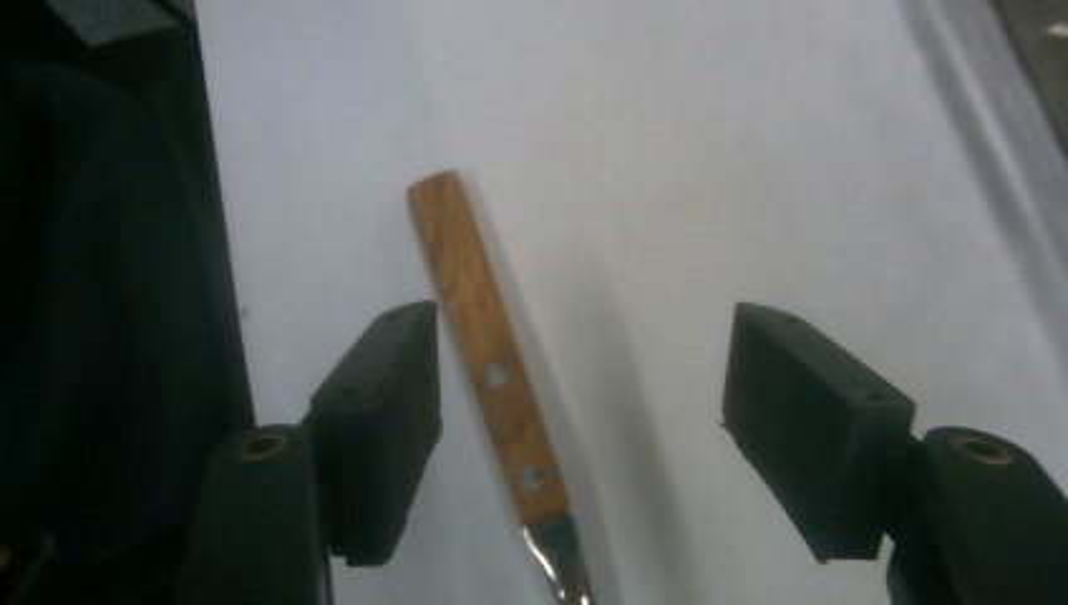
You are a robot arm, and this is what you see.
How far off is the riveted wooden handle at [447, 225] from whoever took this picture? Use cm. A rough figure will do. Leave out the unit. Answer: 15
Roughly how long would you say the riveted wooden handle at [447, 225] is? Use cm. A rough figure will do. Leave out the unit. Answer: 10
